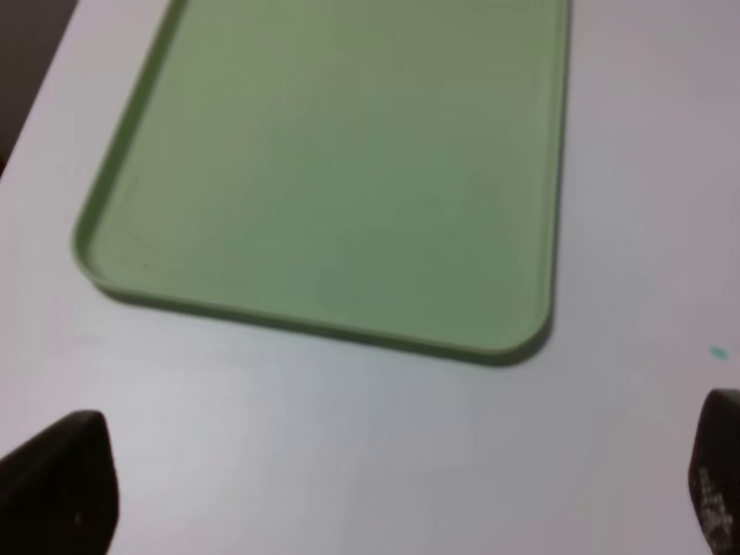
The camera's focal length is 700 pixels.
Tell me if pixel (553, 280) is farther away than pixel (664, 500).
Yes
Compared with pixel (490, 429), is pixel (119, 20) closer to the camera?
No
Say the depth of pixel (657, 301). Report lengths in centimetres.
Approximately 39.1 centimeters
